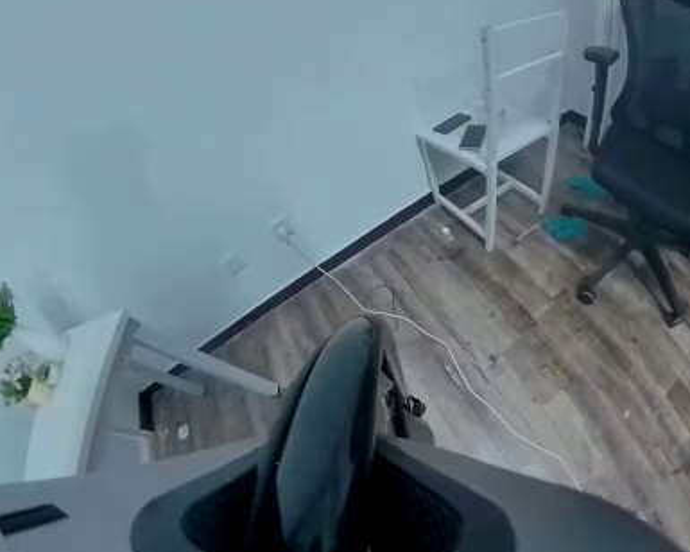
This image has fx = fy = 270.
how far away is the spot at pixel (436, 285) from the camera in this shot
Answer: Somewhere near 115.5 centimetres.
Estimate how far from the lens the spot at pixel (223, 207) is.
Answer: I'd say 97.6 centimetres.
Give me the depth of the spot at pixel (301, 215).
Answer: 115.5 centimetres.
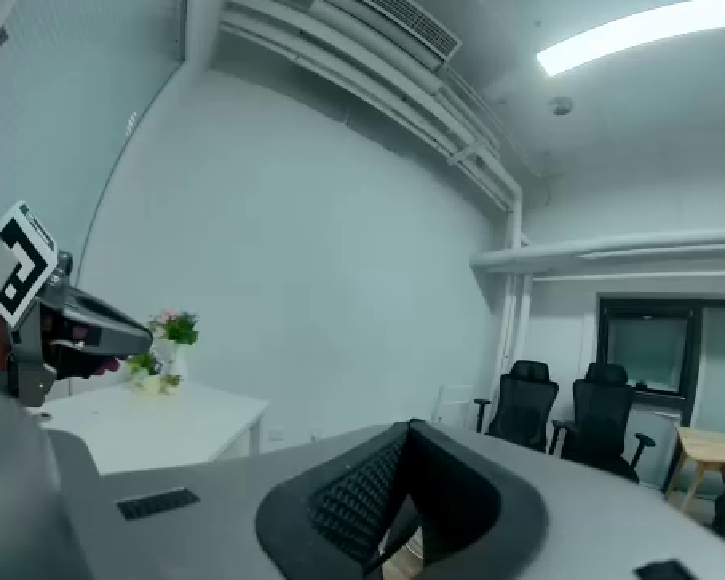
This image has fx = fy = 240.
how far away is the spot at pixel (494, 430) from the camera in this shot
Answer: Somewhere near 167.0 centimetres.
Estimate how far from the lens the spot at pixel (577, 104) is.
Answer: I'd say 132.9 centimetres.
Give me the depth of the spot at pixel (216, 165).
Answer: 137.0 centimetres.
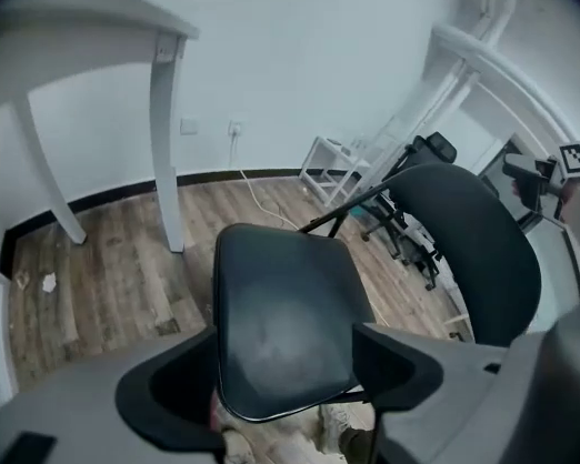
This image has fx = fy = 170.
how far away is the spot at pixel (228, 211) from the camera in this shot
Answer: Somewhere near 96.0 centimetres.
Estimate how far from the lens the spot at pixel (345, 241) is.
Answer: I'd say 125.3 centimetres.
Give me the depth of the spot at pixel (428, 148).
Answer: 134.8 centimetres.
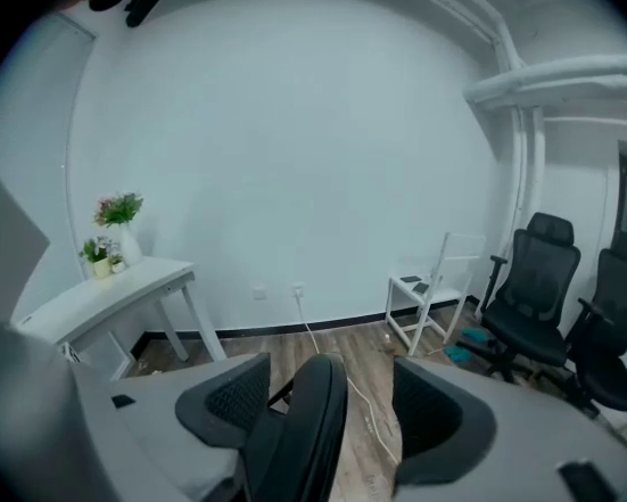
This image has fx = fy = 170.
how far away is the spot at pixel (417, 282) from the camera in this shot
Answer: Somewhere near 110.4 centimetres.
Estimate how far from the lens the spot at pixel (417, 237) is.
Answer: I'd say 117.9 centimetres.
Give me the depth of the spot at pixel (252, 252).
Answer: 106.7 centimetres.
